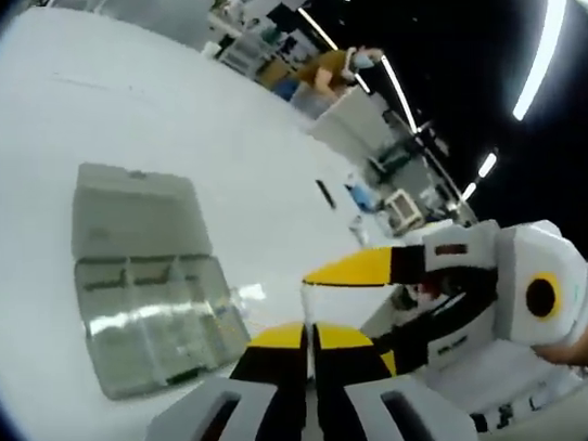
(1) Under 50 centimetres from the camera, pixel (x=168, y=279)? Reply YES or NO.
Solution: YES
(2) is pixel (x=206, y=85) closer than 87 centimetres to the camera
Reply YES or NO.
Solution: YES
(3) ok so pixel (x=282, y=114) and pixel (x=233, y=167), which one is further away from the camera in this shot
Solution: Pixel (x=282, y=114)
(4) Please identify which of pixel (x=270, y=107) and pixel (x=441, y=237) is nearest the camera.
Solution: Pixel (x=441, y=237)
